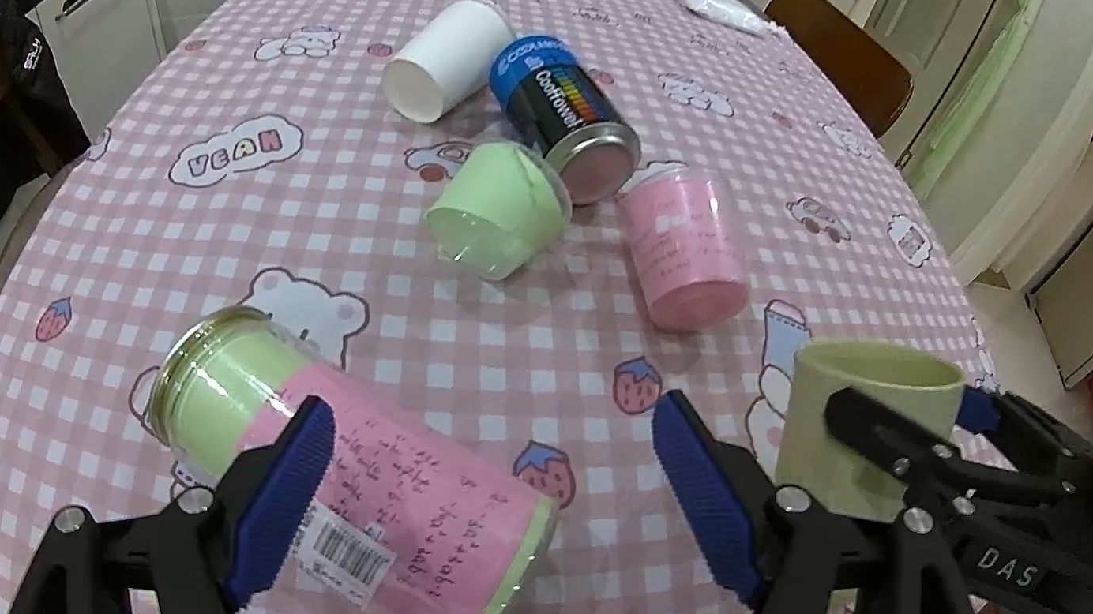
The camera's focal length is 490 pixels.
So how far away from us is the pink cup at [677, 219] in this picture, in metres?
0.231 metres
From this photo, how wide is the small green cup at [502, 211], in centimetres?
5.6 centimetres
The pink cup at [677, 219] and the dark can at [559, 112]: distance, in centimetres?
8.8 centimetres
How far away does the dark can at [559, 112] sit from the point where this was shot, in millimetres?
260 millimetres
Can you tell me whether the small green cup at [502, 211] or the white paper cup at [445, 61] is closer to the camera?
the small green cup
